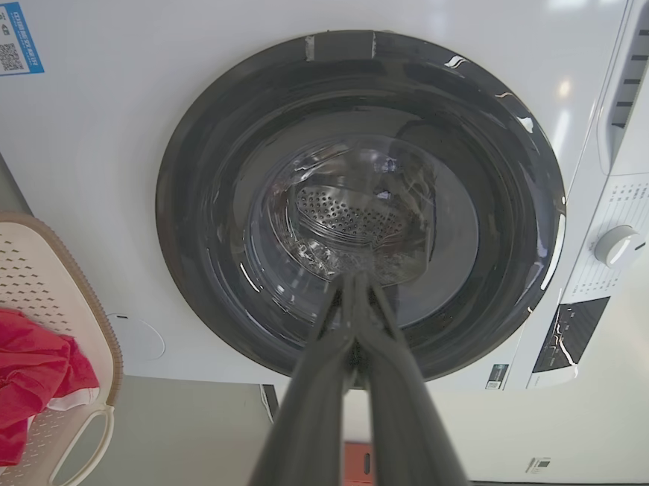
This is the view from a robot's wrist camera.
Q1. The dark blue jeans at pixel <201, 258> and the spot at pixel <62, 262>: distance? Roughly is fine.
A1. I can't tell, because I don't see any dark blue jeans.

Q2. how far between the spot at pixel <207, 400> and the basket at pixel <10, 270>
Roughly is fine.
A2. Approx. 0.77 metres.

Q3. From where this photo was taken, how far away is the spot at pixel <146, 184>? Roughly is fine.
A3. Approx. 0.47 metres.

